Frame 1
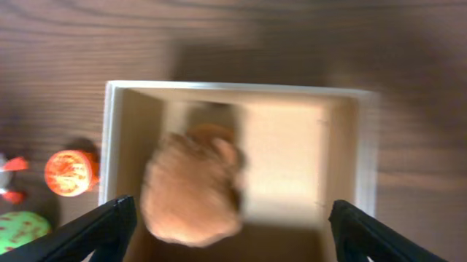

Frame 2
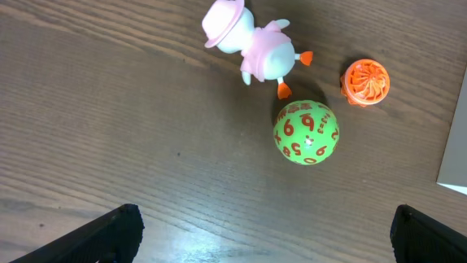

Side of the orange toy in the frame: right.
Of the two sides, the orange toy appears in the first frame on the left.
